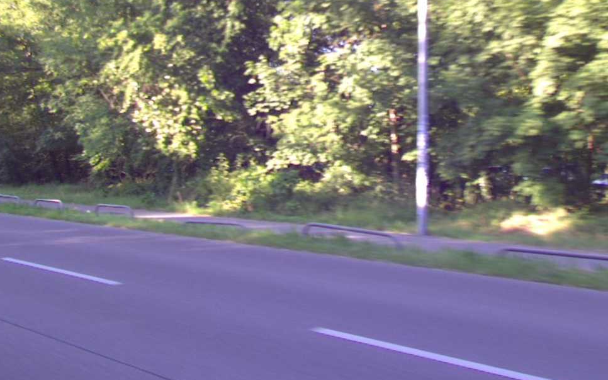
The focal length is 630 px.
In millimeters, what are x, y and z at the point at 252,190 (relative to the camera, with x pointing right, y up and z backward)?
(-1461, 5, -17984)

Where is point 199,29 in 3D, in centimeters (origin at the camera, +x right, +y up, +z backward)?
(-360, 542, -2153)

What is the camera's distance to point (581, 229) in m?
11.9

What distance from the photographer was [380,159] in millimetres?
18421

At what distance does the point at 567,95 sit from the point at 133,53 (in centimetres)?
1232

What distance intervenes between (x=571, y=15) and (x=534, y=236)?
4.16m

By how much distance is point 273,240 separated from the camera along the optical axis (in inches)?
406

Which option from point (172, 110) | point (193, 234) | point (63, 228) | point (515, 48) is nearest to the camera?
point (193, 234)

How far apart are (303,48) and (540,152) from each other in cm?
767

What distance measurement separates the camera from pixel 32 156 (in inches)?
1278

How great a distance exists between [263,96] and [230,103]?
6.85 feet

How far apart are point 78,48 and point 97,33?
135 cm

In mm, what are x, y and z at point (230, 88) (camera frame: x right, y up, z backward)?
(-2398, 3238, -20483)

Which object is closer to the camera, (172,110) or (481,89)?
(481,89)

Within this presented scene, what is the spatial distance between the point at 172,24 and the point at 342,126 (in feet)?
31.9

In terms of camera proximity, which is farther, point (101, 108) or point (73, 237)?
point (101, 108)

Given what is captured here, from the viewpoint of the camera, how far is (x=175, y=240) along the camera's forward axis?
10988 millimetres

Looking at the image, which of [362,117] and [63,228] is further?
[362,117]

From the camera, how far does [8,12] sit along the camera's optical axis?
30.8m

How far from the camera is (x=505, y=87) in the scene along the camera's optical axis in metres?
15.6

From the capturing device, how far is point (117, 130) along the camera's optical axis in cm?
1975

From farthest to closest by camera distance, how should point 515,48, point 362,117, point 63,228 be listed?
1. point 362,117
2. point 63,228
3. point 515,48

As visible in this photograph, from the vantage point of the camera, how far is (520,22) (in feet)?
38.8
